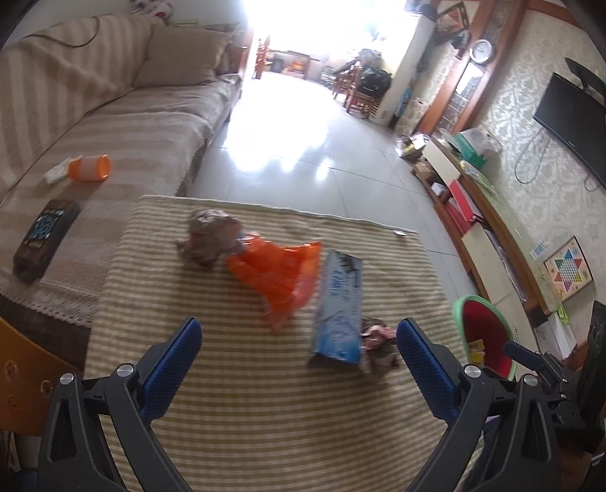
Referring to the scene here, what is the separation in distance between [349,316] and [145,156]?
0.59 meters

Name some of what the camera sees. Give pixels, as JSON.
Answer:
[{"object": "orange-capped container", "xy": [90, 168]}]

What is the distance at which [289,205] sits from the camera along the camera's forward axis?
3.730 feet

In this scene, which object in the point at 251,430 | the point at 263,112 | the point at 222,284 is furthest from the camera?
the point at 263,112

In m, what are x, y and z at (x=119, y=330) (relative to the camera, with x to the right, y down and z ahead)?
(-0.207, 0.093, 0.201)

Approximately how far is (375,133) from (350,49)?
240.0 centimetres

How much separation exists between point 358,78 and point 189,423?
3.20m

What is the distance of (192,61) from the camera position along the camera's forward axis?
91.8 cm

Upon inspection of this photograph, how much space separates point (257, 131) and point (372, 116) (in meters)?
1.81

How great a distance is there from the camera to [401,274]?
38.6 centimetres

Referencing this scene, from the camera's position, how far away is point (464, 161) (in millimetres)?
1326

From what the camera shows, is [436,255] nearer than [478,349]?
No

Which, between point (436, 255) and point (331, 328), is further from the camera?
point (436, 255)

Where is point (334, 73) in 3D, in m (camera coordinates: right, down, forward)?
(0.512, -2.794, 3.171)

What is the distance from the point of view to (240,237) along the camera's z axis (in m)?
0.28

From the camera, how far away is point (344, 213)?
122.0 cm

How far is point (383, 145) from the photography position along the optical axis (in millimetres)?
2166

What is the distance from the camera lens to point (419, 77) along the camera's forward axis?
2.19 meters
